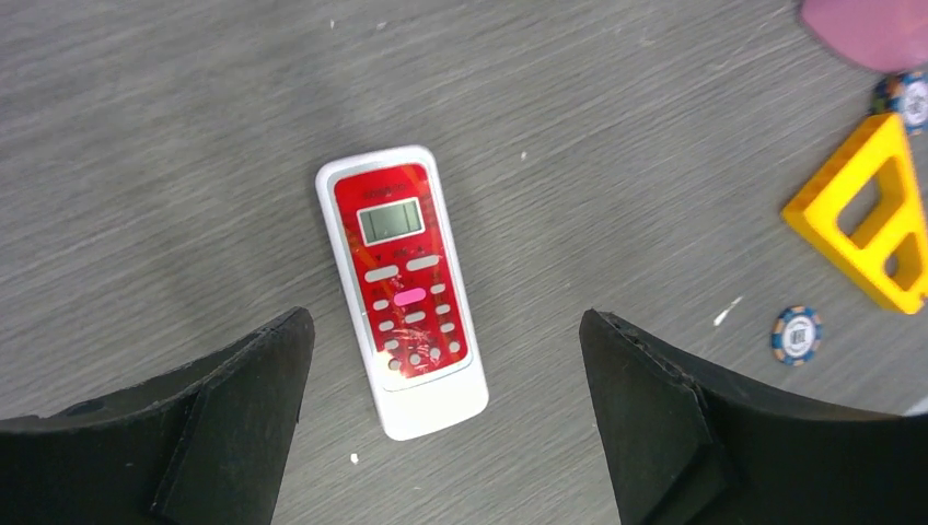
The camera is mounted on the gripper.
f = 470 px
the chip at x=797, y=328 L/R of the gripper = right
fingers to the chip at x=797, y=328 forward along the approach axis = 8.3 cm
